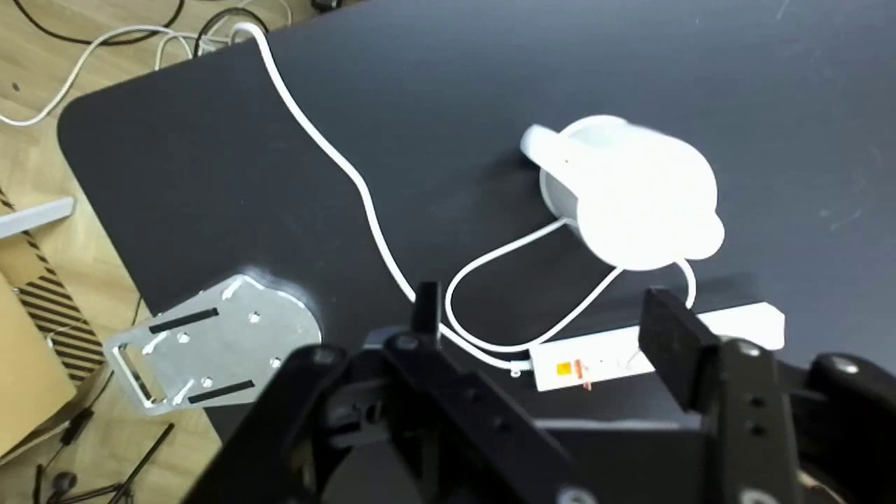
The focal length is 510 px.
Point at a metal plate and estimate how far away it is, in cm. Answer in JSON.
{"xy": [213, 347], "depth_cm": 67.9}
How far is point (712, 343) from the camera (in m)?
0.129
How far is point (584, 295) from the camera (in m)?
0.679
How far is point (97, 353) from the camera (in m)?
1.515
